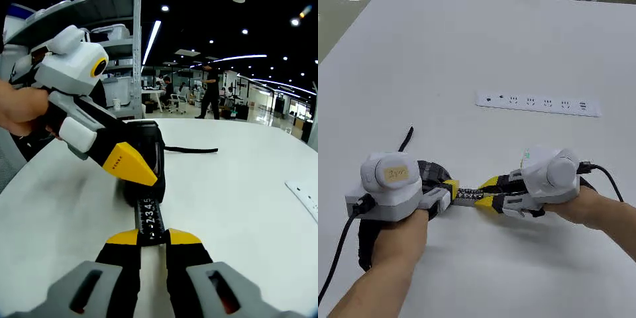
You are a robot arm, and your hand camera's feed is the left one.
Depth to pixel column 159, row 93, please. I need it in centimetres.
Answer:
It's about 437.3 cm away.
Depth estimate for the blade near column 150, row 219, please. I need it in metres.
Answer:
The depth is 0.124 m.
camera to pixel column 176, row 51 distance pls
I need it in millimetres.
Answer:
Depth: 4239 mm.
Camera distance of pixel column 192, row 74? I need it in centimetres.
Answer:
523.1 cm from the camera.
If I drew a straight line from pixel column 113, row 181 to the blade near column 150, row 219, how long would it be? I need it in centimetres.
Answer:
Around 10.0 cm, point to point.
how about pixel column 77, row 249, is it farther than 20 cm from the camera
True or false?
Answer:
False.
